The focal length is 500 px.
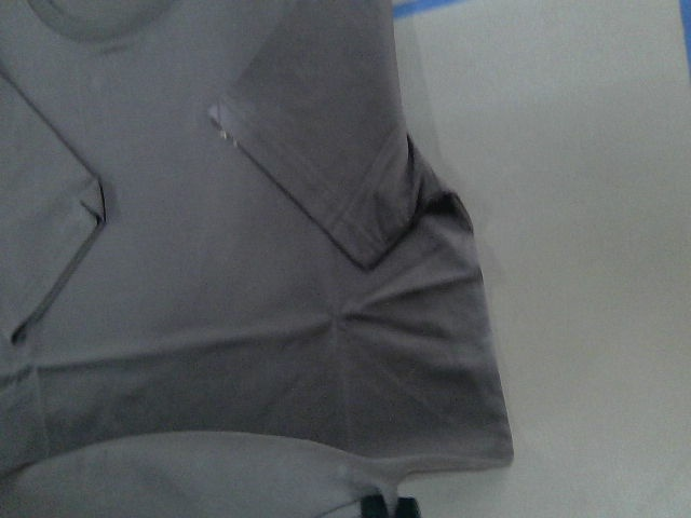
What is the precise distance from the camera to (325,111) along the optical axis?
0.337 meters

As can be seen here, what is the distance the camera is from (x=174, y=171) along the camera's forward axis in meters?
0.363

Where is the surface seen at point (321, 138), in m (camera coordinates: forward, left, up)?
(0.336, 0.017, 0.080)

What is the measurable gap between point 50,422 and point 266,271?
0.202 m

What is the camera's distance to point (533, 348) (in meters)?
0.324

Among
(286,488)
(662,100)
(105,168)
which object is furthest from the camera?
(105,168)

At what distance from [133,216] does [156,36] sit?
0.441ft

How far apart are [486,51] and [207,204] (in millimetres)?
219

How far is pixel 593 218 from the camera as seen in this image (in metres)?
0.316

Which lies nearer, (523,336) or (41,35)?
(523,336)

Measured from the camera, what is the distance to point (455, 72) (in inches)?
13.38

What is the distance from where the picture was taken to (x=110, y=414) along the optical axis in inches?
14.37

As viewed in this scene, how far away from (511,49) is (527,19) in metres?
0.021

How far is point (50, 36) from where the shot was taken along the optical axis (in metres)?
0.385

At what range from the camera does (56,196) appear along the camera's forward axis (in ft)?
1.236

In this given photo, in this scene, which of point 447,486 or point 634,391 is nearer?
point 634,391

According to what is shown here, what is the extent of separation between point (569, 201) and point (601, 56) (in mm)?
94

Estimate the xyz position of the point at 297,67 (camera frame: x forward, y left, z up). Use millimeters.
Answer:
(341, 34, 130)

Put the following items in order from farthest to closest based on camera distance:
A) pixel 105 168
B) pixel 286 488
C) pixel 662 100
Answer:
pixel 105 168 → pixel 662 100 → pixel 286 488

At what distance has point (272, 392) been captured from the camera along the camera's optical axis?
0.342 metres

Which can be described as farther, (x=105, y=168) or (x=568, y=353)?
(x=105, y=168)

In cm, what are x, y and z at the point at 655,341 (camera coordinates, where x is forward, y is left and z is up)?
(30.7, -19.0, -5.2)

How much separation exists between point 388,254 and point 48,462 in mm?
222
